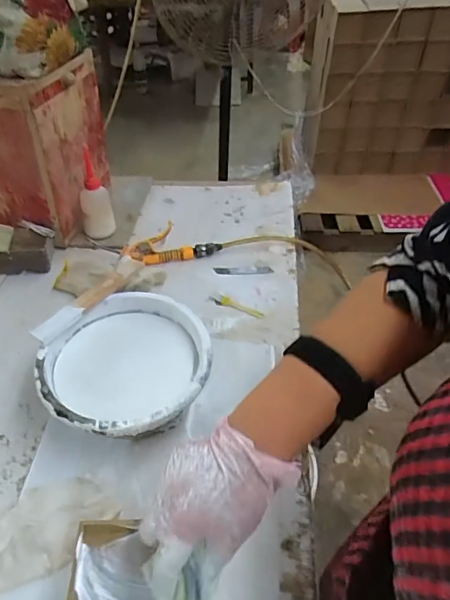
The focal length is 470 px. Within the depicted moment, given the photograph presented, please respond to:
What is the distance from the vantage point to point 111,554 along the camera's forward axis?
39.6 cm

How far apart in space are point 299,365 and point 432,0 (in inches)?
73.67

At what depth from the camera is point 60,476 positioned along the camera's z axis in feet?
1.79

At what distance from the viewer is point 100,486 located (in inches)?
21.23

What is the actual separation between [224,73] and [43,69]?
886 mm

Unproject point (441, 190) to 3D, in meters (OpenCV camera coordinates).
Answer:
(0.990, -0.513, 2.305)

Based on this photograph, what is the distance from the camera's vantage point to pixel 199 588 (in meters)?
0.34

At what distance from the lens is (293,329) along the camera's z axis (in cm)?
75.2

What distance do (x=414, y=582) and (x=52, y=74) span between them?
820 mm

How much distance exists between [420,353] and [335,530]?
974 millimetres

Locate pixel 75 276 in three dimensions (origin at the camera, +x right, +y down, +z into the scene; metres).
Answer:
(-0.263, -0.041, 0.785)

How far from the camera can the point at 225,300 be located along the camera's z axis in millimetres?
779

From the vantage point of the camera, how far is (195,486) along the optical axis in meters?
0.34

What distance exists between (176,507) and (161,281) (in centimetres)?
50.5

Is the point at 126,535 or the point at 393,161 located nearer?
the point at 126,535

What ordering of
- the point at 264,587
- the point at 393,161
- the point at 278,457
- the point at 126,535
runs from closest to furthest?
the point at 278,457 → the point at 126,535 → the point at 264,587 → the point at 393,161

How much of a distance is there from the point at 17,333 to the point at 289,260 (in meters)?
0.48

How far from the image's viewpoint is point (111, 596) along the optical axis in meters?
0.37

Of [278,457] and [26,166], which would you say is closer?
[278,457]

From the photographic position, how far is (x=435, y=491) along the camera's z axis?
25.4 centimetres

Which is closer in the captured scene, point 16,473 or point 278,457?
point 278,457

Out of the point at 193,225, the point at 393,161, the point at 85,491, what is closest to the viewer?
the point at 85,491

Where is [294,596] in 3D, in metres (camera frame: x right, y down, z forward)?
(0.065, 0.294, 0.480)
